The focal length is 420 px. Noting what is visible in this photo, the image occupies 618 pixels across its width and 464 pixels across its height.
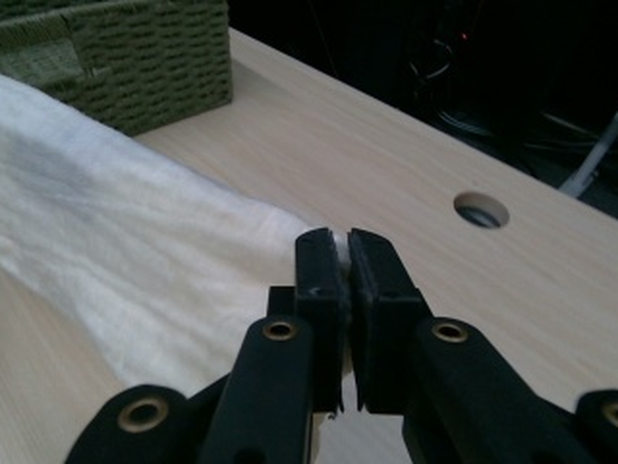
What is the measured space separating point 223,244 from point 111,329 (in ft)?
0.169

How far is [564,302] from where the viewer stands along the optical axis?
312 millimetres

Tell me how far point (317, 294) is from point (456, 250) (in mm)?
288

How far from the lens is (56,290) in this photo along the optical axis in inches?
5.79

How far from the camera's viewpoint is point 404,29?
1.293 metres

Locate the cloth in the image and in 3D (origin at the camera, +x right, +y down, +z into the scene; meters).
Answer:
(82, 223), at (-0.075, -0.003, 0.135)

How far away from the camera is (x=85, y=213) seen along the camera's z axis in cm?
13.3

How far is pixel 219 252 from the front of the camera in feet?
0.394

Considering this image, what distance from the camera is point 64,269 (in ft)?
0.467

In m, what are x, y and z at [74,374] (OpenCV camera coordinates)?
(-0.140, 0.085, 0.244)

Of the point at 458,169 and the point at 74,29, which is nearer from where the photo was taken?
the point at 74,29

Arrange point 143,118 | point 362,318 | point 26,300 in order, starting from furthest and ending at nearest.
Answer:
point 143,118 → point 26,300 → point 362,318

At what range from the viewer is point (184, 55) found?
1.324 ft

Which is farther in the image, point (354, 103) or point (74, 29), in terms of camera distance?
point (354, 103)

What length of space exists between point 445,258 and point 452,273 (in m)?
0.016

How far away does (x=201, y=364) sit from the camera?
0.119 meters

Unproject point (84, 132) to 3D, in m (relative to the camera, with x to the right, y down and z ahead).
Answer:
(-0.076, -0.034, 0.139)

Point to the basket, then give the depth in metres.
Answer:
[128,58], 0.368 metres
